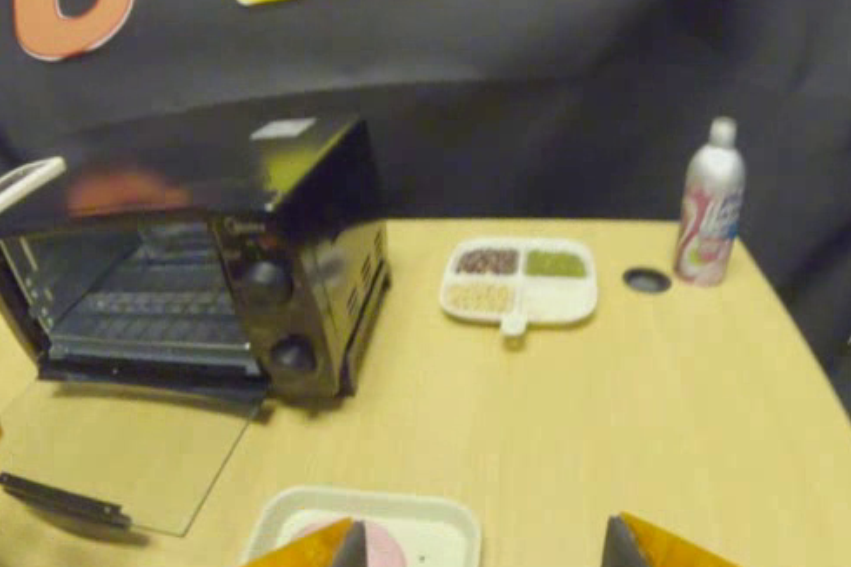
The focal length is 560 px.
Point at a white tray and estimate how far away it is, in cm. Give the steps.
Position in the image: (552, 298)
Edges: (441, 286), (596, 286)
Size in pixels = 596 - 441 = 155 px
Real size ~ 15.6 cm
Distance = focal length * real size / size in pixels = 560 * 15.6 / 155 = 56.4 cm
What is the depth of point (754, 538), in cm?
29.5
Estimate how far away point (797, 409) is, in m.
0.39
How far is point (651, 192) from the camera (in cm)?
72.6
